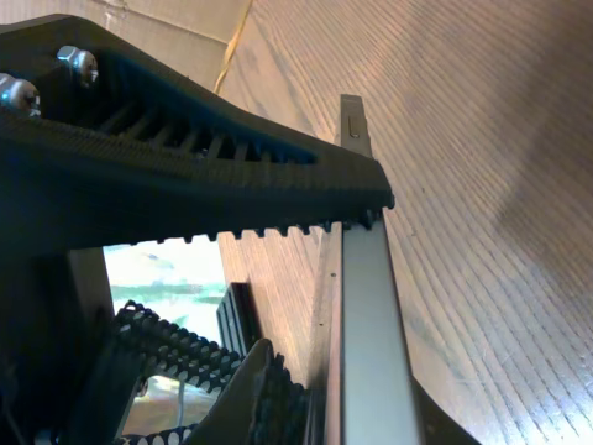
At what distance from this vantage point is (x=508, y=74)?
20.5cm

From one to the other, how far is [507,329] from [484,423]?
0.158 feet

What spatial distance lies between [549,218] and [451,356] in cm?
8.9

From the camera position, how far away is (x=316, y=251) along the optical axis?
34.7 centimetres

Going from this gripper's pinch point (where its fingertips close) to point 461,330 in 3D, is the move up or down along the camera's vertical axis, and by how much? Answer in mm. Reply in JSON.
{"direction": "down", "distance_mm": 23}

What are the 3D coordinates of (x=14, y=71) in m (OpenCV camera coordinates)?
(-0.047, -0.025, 0.067)

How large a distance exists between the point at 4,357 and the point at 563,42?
0.783ft

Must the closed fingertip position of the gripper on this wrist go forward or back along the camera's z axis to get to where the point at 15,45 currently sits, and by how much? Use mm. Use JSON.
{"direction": "back", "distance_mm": 25}

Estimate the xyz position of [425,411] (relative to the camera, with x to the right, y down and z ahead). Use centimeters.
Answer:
(2.0, 3.0, 6.2)

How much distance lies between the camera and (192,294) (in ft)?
3.521

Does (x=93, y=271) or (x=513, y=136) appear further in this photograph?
(x=513, y=136)

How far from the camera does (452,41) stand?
24.0 centimetres

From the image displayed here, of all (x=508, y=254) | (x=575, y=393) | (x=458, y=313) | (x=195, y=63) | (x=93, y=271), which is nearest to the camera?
(x=93, y=271)

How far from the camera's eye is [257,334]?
42.6cm

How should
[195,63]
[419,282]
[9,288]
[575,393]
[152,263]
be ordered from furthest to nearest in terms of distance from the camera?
1. [152,263]
2. [195,63]
3. [419,282]
4. [575,393]
5. [9,288]

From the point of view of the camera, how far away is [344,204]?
0.073 m

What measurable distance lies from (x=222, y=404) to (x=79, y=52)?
7.0 centimetres

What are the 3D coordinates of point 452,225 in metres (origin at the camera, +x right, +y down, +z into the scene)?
(0.089, 0.002, 0.226)

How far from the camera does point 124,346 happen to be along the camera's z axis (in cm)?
13.2

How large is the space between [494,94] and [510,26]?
3.6 centimetres

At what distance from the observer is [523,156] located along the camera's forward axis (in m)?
0.193

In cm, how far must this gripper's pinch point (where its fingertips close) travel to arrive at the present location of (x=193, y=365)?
5.2

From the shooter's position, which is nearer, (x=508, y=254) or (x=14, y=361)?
(x=14, y=361)

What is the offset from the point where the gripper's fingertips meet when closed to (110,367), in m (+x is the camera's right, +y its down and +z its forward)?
(-0.060, 0.011, 0.031)

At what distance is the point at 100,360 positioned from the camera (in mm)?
127

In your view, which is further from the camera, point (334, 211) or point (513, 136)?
point (513, 136)

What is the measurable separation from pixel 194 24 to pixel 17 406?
612 millimetres
